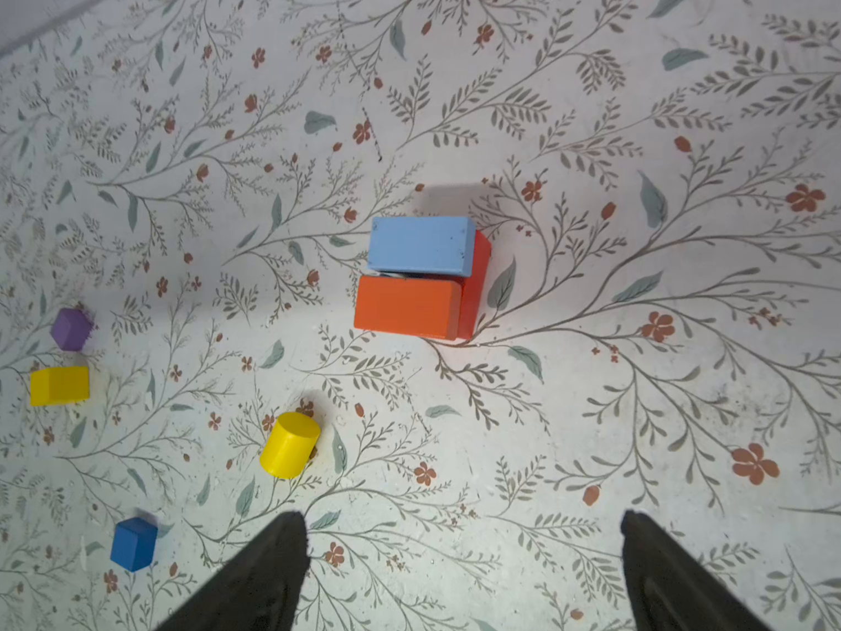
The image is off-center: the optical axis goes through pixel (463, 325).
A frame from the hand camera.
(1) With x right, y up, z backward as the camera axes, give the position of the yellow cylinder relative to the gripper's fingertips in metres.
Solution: (-0.111, -0.018, -0.155)
